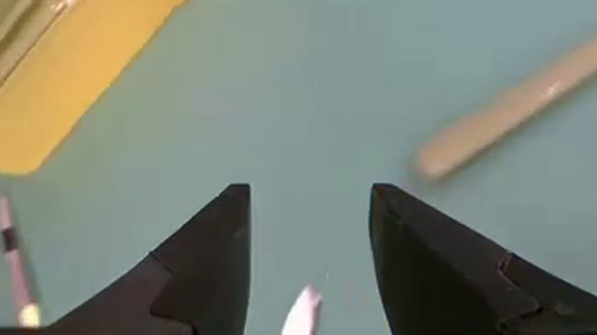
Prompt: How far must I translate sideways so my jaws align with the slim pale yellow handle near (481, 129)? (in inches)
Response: Right: 3.2 inches.

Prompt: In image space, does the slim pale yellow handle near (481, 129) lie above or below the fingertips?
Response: Above.

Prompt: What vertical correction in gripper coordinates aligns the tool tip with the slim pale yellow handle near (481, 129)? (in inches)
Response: Down: 1.3 inches.

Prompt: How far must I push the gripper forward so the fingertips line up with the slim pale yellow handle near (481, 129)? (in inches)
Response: 5.0 inches.

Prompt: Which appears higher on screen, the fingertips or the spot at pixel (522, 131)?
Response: The spot at pixel (522, 131).

